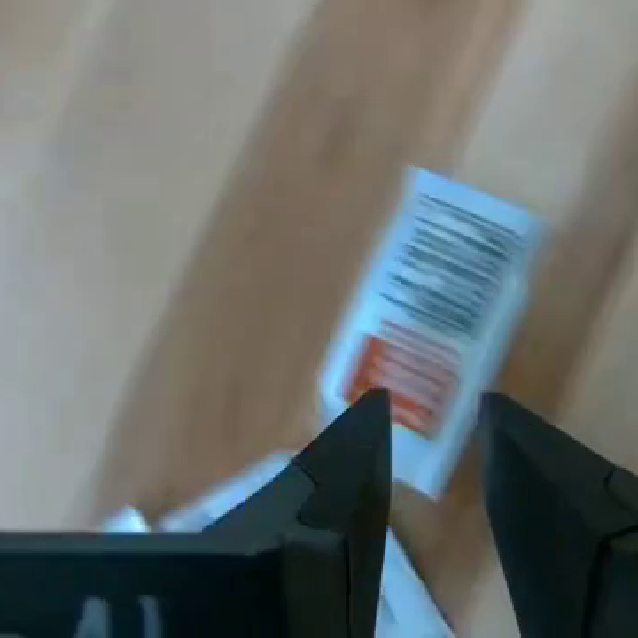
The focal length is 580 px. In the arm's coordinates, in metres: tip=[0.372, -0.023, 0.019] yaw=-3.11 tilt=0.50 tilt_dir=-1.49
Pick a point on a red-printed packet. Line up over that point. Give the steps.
Red-printed packet: pixel (429, 323)
Going straight down, the gripper lands at: (440, 423)
Error right in the image ~ -0.001 m
Error up in the image ~ 0.021 m
Image right, in the arm's axes = (cos(yaw), sin(yaw)) = (cos(-3.11), sin(-3.11)) = (-1.000, -0.032)
Image up, in the arm's axes = (-sin(yaw), cos(yaw)) = (0.032, -1.000)
Move = error right * image right + error up * image up = -0.001 * (-1.000, -0.032) + 0.021 * (0.032, -1.000) = (0.002, -0.021) m
Goal = tip + move = (0.372, -0.023) + (0.002, -0.021) = (0.374, -0.044) m
Distance to move = sqrt(0.002**2 + (-0.021)**2) = 0.021 m
Lined up to begin with (within 0.02 m)? 0.021 >= 0.02, so no
